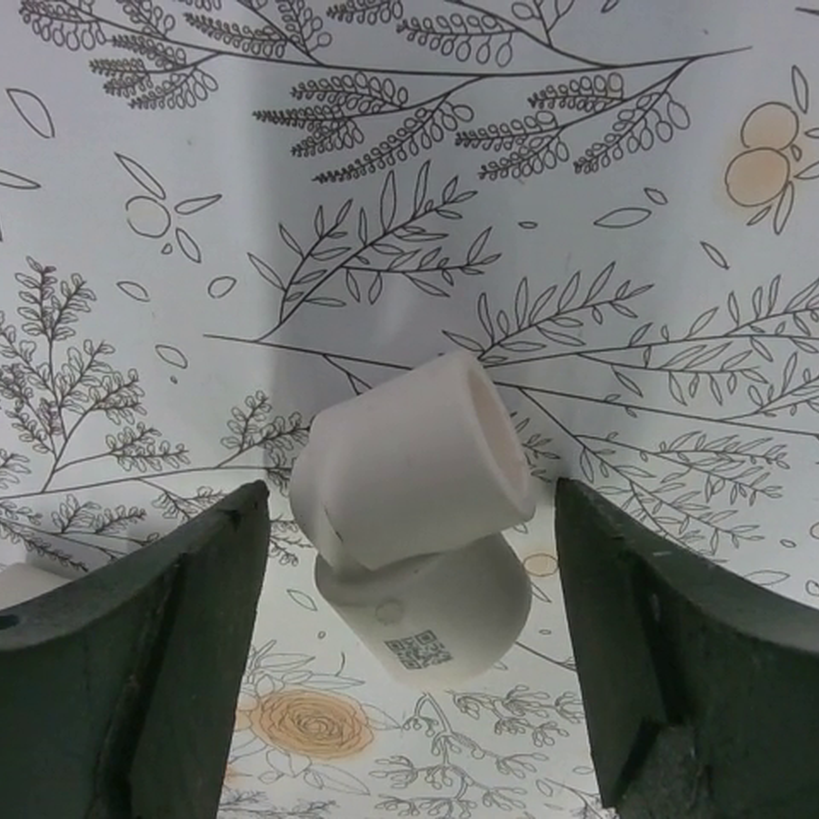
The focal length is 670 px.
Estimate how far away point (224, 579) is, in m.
0.115
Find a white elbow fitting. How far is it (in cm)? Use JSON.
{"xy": [412, 476], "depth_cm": 11.2}
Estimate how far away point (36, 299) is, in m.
0.133
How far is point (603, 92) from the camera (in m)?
0.104
